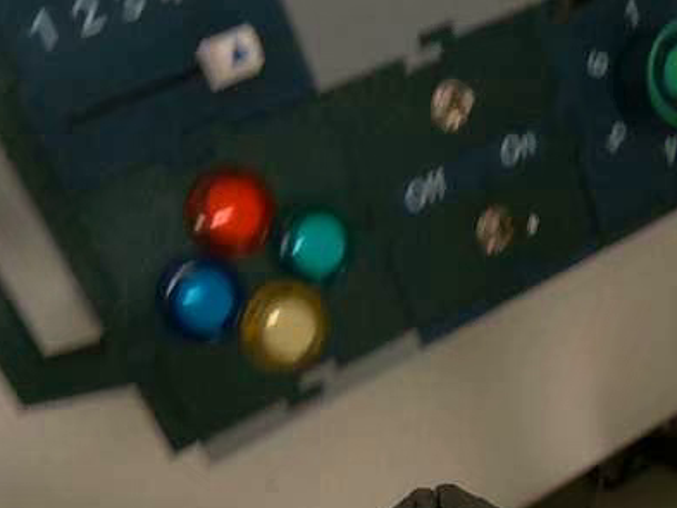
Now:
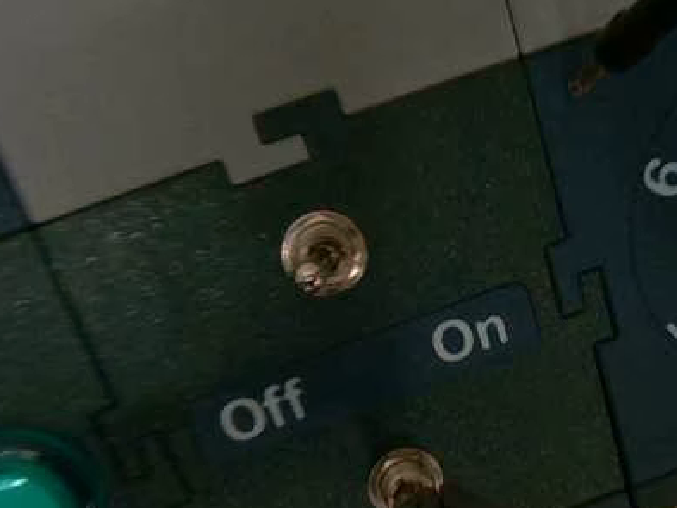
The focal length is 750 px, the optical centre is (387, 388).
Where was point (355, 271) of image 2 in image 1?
[467, 111]
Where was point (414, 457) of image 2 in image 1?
[495, 214]
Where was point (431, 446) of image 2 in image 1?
[503, 207]
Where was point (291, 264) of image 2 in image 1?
[437, 109]
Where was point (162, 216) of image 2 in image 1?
[377, 87]
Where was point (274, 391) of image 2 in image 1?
[432, 174]
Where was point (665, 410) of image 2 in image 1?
[610, 185]
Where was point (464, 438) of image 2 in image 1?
[518, 202]
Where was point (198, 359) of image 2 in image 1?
[394, 161]
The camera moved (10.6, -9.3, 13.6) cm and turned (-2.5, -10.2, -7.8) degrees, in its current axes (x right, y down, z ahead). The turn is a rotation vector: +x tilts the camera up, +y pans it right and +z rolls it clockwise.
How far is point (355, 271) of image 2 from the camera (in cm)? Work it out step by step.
Match in image 1: (467, 111)
Lens distortion: small
With the camera's turn undone = (467, 111) rotated by (2.5, 10.2, 7.8) degrees = (651, 85)
Shift in x = 651 - 355 = 296 px
Pixels from centre = 651 - 387 = 264 px
Depth = (focal length * move right - pixels from centre * move ahead) / shift = (750 * 10.6 - 264 * 13.6) / 296 = (7950 - 3590.4) / 296 = 4359.6 / 296 = 14.7 cm
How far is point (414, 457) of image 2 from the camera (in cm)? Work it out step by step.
Match in image 1: (495, 214)
Lens distortion: small
With the camera's turn undone = (495, 214) rotated by (2.5, 10.2, 7.8) degrees = (665, 197)
Shift in y = 197 - 457 = -260 px
Pixels from centre = 197 - 388 = -191 px
Depth = (focal length * move down - pixels from centre * move ahead) / shift = (750 * (-9.3) - (-191) * 13.6) / (-260) = (-6975 - (-2597.6)) / (-260) = -4377.4 / (-260) = 16.8 cm
